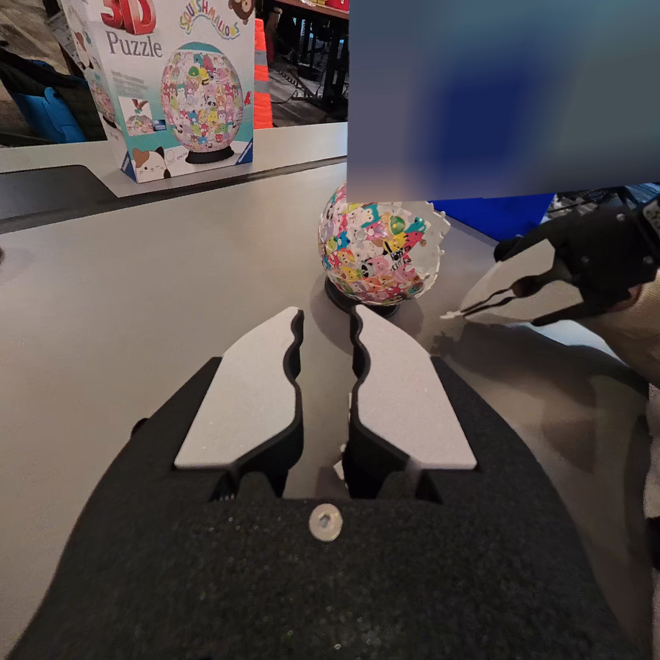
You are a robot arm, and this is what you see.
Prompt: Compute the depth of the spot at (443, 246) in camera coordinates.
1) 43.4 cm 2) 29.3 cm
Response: 1)

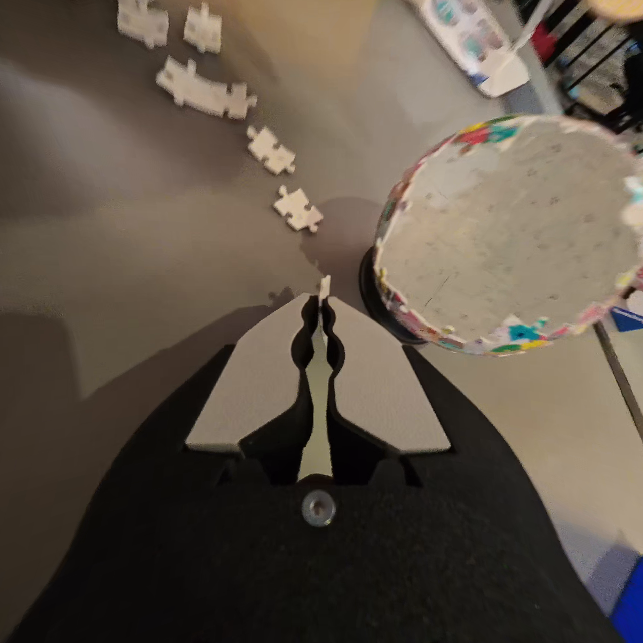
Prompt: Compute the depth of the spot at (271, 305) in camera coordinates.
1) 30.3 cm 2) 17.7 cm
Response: 2)

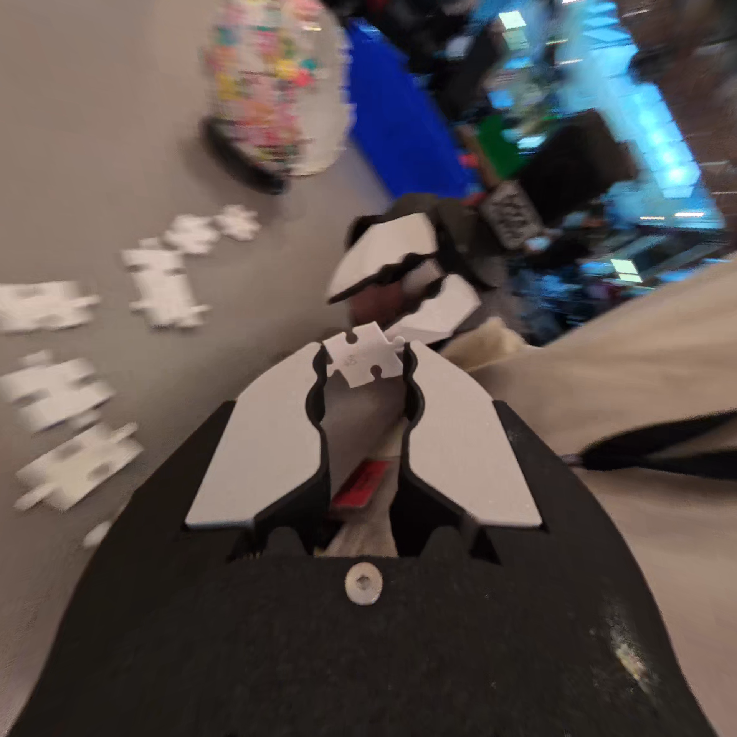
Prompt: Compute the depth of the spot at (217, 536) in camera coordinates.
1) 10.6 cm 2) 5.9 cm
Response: 2)

